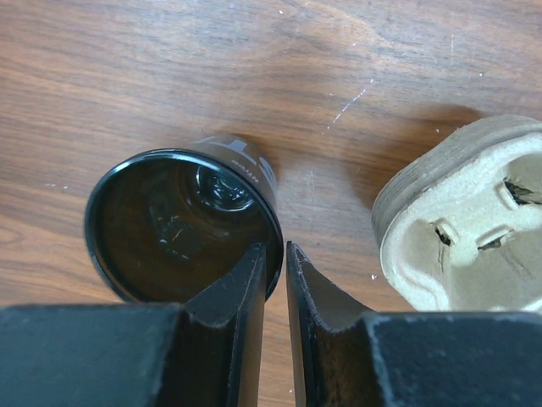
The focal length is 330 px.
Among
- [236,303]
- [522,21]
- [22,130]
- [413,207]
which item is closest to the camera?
[236,303]

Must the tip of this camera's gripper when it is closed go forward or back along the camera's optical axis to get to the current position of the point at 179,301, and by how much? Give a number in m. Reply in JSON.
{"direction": "forward", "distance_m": 0.027}

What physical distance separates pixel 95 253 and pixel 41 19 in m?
0.161

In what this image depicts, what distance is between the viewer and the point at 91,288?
0.295 m

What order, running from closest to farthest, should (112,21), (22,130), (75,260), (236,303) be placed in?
(236,303) < (112,21) < (22,130) < (75,260)

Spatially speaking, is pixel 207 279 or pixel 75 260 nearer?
pixel 207 279

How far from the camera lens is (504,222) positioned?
19.4 centimetres

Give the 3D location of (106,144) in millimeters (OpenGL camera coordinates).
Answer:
(-123, 46, -236)

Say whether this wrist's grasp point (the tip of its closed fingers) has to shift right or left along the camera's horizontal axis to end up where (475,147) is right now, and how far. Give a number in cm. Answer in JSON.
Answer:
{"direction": "right", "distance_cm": 8.8}

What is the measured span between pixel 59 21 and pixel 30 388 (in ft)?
0.816

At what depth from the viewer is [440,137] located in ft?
0.688

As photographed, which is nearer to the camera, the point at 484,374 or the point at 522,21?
the point at 484,374

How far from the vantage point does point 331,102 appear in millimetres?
208

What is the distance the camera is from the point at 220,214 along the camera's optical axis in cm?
22.6

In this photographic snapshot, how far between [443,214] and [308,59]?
0.123 m

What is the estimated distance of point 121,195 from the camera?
160 millimetres

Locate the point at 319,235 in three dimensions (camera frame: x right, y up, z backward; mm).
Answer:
(31, -20, -248)

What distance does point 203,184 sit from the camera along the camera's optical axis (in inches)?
8.68

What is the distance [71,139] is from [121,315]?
9.87 inches

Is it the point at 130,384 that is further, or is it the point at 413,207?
the point at 413,207

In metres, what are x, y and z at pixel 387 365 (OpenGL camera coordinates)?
(0.010, -0.014, -0.030)

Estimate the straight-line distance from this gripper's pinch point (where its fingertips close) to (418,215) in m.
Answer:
0.069

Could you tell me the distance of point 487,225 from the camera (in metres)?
0.196

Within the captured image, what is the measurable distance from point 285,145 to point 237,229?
0.065 meters

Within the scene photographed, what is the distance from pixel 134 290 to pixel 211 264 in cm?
4.7

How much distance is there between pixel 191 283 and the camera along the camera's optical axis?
0.187 m

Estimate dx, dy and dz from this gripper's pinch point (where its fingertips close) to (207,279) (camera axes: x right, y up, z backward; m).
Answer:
(-0.039, -0.023, -0.042)
